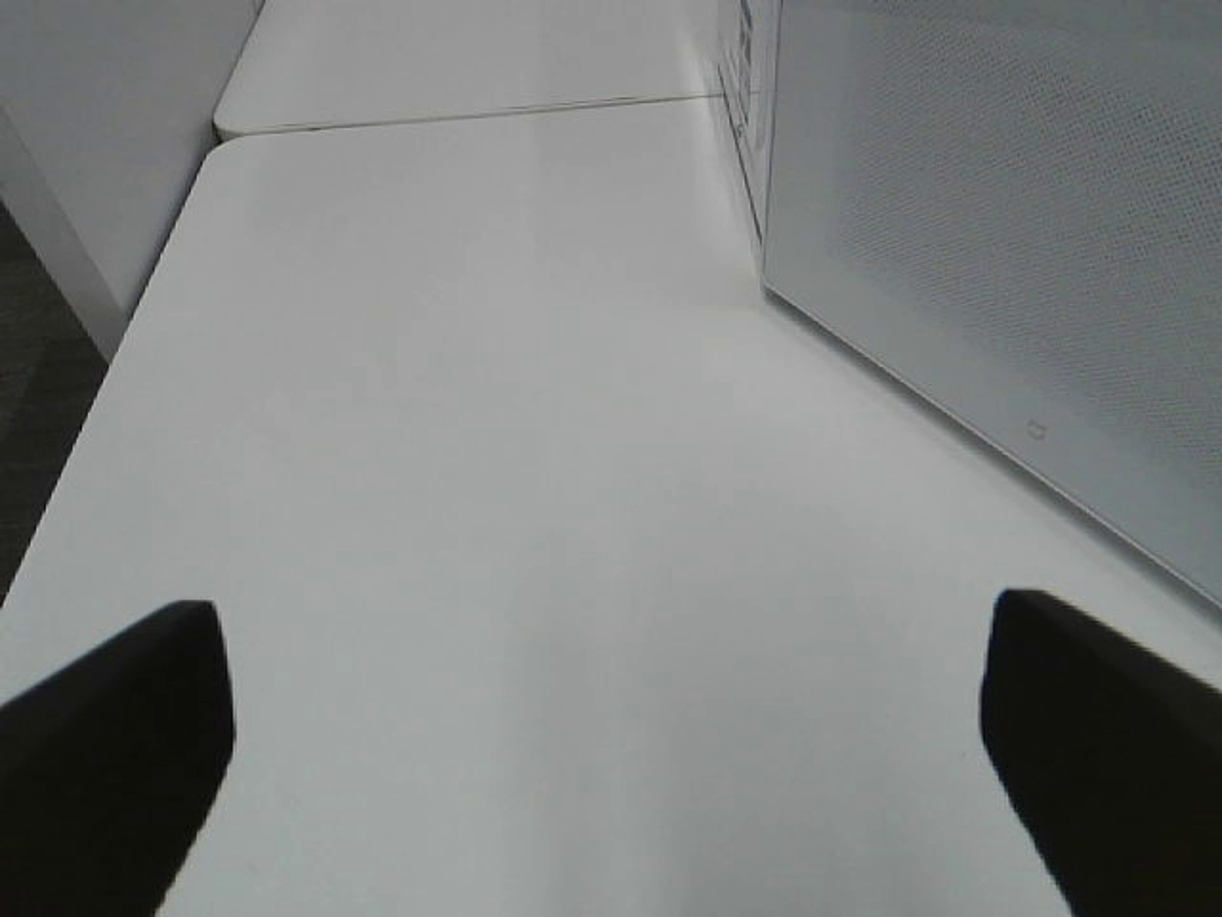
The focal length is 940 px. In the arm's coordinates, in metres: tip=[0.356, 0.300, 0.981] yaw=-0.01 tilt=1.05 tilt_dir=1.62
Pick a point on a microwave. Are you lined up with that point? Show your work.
Microwave: at (986, 180)
Going straight down, the gripper lands: below the picture
Error right in the picture ≈ 0.135 m
Error up in the picture ≈ 0.246 m
Picture right, in the arm's axes = (cos(yaw), sin(yaw)) = (cos(-0.01), sin(-0.01)) = (1.000, -0.010)
Picture up, in the arm's axes = (-sin(yaw), cos(yaw)) = (0.010, 1.000)
Move = error right × picture right + error up × picture up = 0.135 × (1.000, -0.010) + 0.246 × (0.010, 1.000) = (0.137, 0.245) m
Target = tip + move = (0.356, 0.300) + (0.137, 0.245) = (0.493, 0.545) m
Length of the move = √(0.137² + 0.245²) = 0.281 m
Lined up (within 0.02 m)? 0.281 ≥ 0.02, so no
